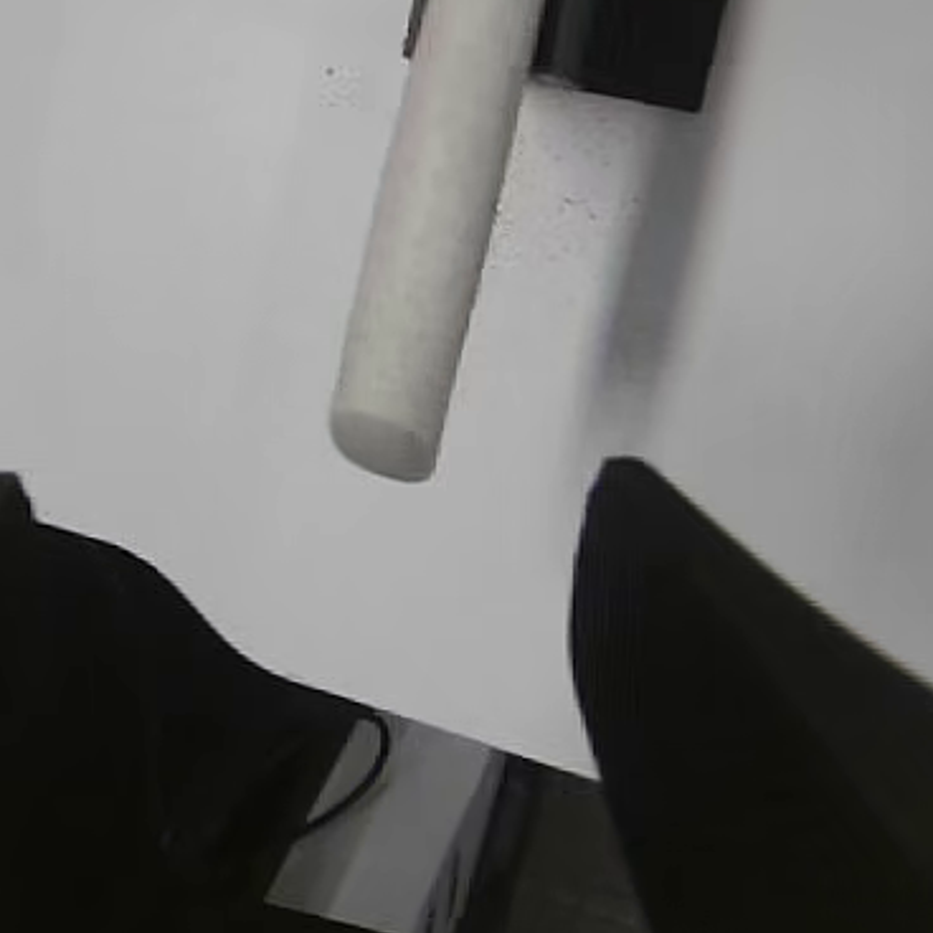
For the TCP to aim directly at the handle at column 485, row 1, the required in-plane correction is 2.8 centimetres right and 3.7 centimetres up.
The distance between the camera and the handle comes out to 18.9 centimetres.
